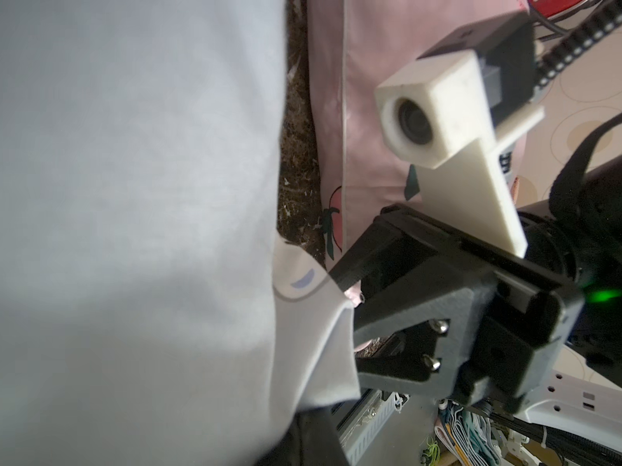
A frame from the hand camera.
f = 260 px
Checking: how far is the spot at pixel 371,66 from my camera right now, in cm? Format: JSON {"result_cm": 17.4}
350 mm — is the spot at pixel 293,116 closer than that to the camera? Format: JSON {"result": true}
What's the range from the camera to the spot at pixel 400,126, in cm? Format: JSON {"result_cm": 10.8}
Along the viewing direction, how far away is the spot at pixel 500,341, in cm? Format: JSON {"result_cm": 11.5}
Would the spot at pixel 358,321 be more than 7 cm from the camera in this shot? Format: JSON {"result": true}
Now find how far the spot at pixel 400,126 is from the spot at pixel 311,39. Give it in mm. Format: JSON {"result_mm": 129}
